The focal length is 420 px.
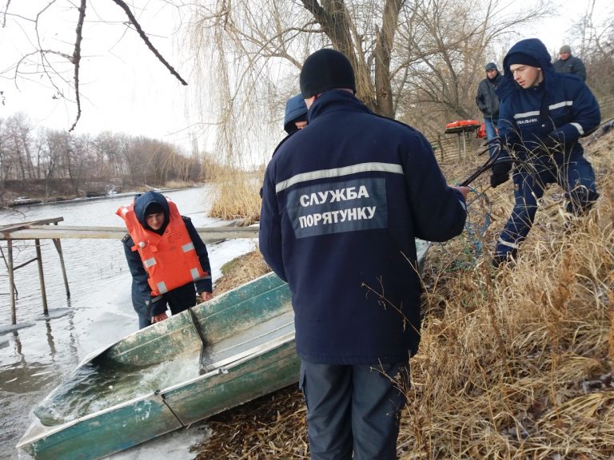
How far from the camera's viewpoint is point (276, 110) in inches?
247

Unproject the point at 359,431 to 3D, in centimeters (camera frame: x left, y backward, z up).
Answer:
(-21, -167, -81)

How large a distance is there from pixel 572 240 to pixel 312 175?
2.14m

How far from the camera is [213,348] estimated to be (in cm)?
461

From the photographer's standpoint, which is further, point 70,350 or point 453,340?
point 70,350

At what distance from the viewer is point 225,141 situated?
19.1ft

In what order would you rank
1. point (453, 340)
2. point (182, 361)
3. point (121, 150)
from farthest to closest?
point (121, 150)
point (182, 361)
point (453, 340)

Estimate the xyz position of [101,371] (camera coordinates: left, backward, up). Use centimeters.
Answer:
(210, -429, -145)

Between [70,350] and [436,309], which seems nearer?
[436,309]

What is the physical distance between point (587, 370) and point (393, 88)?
7801mm

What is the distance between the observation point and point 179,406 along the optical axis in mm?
3252

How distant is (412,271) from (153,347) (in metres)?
3.67

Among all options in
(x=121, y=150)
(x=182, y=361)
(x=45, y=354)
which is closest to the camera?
(x=182, y=361)

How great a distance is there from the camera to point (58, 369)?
20.3 ft

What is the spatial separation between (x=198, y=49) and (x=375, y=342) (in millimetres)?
4998

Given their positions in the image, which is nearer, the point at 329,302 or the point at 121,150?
the point at 329,302

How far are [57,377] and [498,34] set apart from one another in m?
14.6

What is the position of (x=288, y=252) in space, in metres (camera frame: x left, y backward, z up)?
(0.08, -1.73, -0.09)

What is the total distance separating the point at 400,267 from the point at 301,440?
76.8 inches

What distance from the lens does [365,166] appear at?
1511 millimetres

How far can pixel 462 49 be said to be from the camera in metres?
8.76

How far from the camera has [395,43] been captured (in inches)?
262

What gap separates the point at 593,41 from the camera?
15273 mm
